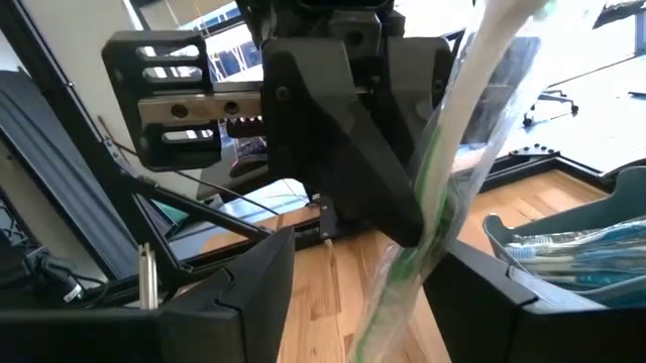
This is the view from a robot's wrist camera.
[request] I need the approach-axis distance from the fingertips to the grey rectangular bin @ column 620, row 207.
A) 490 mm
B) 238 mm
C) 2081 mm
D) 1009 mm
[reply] B) 238 mm
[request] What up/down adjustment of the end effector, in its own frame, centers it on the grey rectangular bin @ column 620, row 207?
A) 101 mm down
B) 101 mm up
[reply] A) 101 mm down
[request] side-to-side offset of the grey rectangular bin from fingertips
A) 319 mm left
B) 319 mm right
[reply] B) 319 mm right
